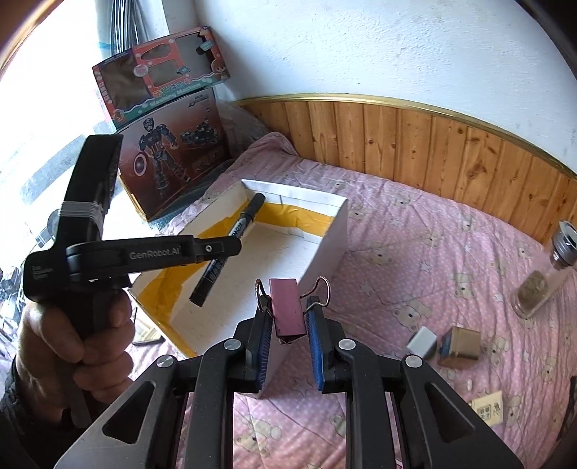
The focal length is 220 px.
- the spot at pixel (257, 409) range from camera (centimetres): 23.9
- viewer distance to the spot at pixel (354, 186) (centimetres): 55.7
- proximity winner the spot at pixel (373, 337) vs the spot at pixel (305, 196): spot at pixel (373, 337)
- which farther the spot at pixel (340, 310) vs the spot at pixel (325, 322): spot at pixel (340, 310)
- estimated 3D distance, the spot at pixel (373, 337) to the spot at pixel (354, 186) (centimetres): 39.8
